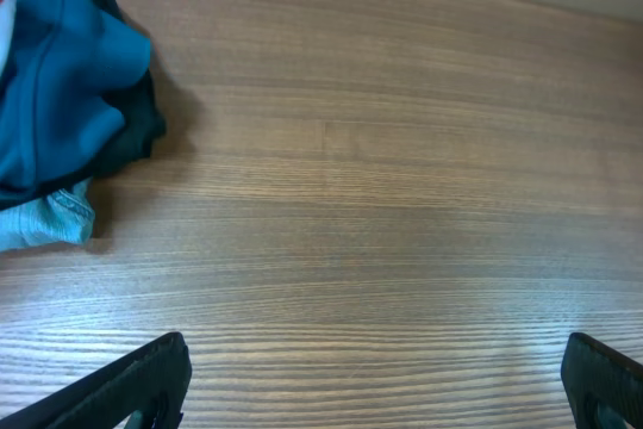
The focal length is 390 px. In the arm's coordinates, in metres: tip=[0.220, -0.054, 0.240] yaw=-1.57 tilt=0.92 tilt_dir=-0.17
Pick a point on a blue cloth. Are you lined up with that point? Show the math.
Blue cloth: at (51, 219)
Spot straight below the gripper: (306, 384)
Error right in the image ≈ -0.205 m
Error up in the image ≈ 0.108 m
Image right, in the arm's axes = (cos(yaw), sin(yaw)) = (cos(-1.57), sin(-1.57)) = (0.001, -1.000)
Image up, in the arm's axes = (-sin(yaw), cos(yaw)) = (1.000, 0.001)
Move = error right × image right + error up × image up = -0.205 × (0.001, -1.000) + 0.108 × (1.000, 0.001) = (0.108, 0.205) m
New position = tip + move = (0.220, -0.054) + (0.108, 0.205) = (0.328, 0.151) m
Distance to move = √(0.108² + 0.205²) = 0.232 m
Lined up (within 0.02 m)? 0.232 ≥ 0.02, so no
